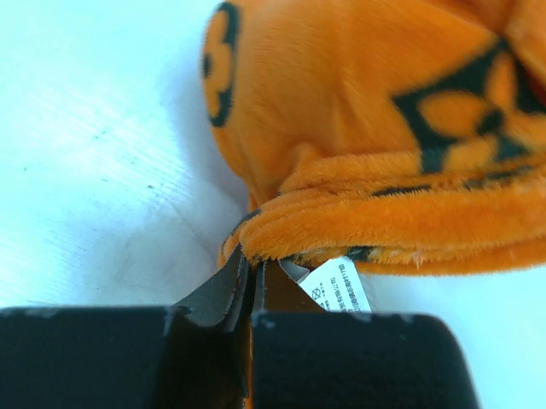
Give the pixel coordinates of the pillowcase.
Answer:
(358, 112)

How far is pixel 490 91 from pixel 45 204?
9.45 inches

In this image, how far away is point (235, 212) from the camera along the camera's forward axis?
10.33 inches

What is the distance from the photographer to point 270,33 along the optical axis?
0.132 m

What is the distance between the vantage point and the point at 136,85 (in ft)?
0.742

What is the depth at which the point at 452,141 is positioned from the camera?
0.379 feet

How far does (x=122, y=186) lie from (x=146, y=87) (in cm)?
7.0

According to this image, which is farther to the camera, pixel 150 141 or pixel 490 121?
pixel 150 141

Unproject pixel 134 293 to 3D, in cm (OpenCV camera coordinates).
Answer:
(-9.7, 6.0, 23.6)

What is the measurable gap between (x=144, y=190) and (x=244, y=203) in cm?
7.5

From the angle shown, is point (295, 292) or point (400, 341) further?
point (295, 292)

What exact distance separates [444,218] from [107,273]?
0.210 m

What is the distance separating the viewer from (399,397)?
27 mm

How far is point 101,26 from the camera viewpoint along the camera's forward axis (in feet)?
0.706

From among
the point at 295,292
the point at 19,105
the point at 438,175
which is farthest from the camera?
the point at 19,105

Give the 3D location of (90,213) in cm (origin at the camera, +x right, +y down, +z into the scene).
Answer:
(-12.0, 0.3, 22.1)

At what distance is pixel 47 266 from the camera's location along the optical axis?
21.3cm

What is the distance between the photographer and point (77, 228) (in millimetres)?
218
